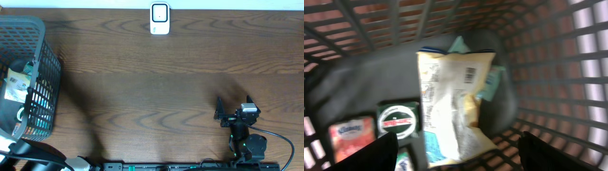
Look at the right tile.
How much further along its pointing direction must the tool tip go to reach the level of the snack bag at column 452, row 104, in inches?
6.1 in
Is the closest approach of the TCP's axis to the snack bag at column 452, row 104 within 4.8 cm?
no
